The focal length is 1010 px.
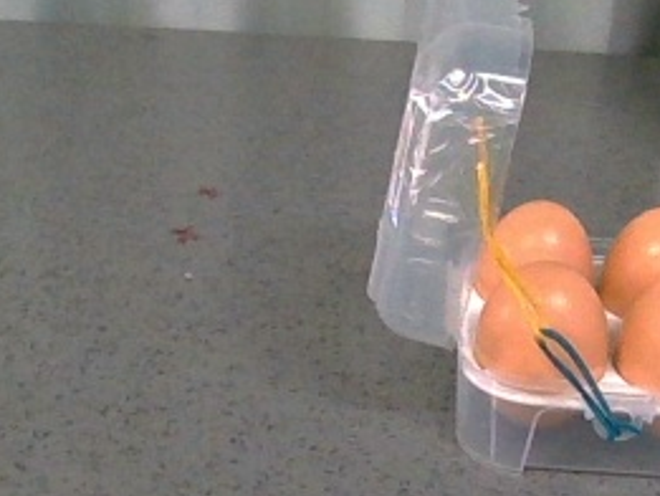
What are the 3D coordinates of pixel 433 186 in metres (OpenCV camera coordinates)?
(0.031, -0.018, 0.300)

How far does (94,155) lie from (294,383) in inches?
9.40

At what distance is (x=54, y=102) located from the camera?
2.047 ft

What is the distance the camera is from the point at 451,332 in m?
0.327

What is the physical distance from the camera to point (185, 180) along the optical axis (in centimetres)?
52.0

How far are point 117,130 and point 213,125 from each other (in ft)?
0.177

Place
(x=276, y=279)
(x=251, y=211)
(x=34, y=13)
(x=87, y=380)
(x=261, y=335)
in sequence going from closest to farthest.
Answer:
(x=87, y=380)
(x=261, y=335)
(x=276, y=279)
(x=251, y=211)
(x=34, y=13)

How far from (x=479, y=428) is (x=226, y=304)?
134mm

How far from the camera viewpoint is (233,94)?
0.648m

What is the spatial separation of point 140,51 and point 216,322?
1.239ft

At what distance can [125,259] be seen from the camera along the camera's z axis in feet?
1.451

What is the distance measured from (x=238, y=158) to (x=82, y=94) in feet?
0.474

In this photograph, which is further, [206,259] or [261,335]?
[206,259]

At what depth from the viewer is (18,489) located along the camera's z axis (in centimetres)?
30.7

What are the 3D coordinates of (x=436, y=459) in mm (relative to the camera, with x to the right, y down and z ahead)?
(34, 69, 322)

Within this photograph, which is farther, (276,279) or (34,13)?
(34,13)

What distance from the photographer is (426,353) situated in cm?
37.8

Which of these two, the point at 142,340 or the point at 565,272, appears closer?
the point at 565,272

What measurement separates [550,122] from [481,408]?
1.138ft

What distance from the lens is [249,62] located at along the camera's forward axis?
0.716 meters

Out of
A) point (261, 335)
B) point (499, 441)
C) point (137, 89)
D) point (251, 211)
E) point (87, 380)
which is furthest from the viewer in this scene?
point (137, 89)

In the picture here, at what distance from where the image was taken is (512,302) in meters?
0.308

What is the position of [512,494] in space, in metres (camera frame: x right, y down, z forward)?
(0.057, 0.077, 0.307)
